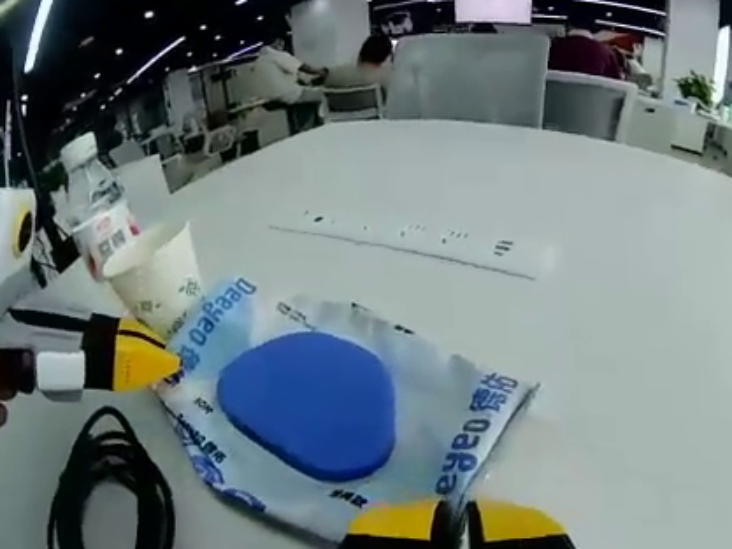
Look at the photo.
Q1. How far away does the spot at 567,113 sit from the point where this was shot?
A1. 0.970m.

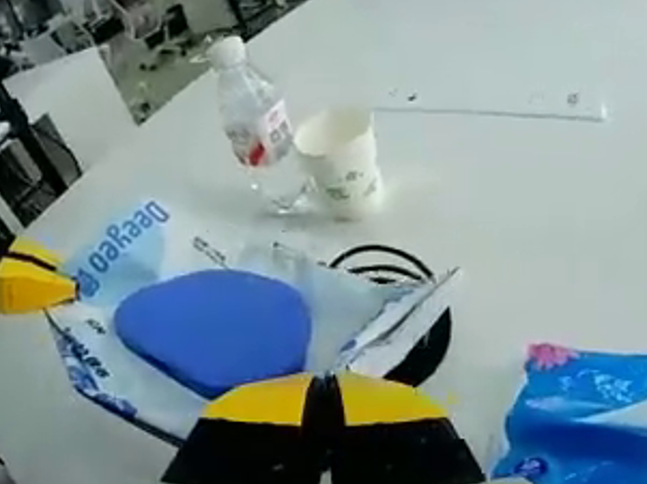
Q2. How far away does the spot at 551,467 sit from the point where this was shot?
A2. 0.201m.

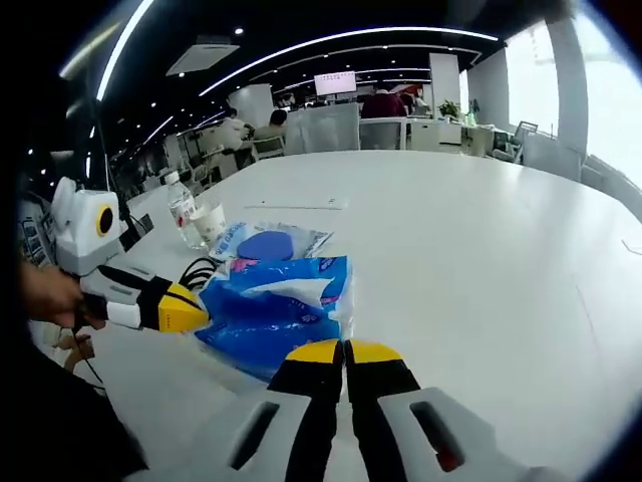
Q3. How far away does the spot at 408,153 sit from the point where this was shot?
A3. 0.860m.

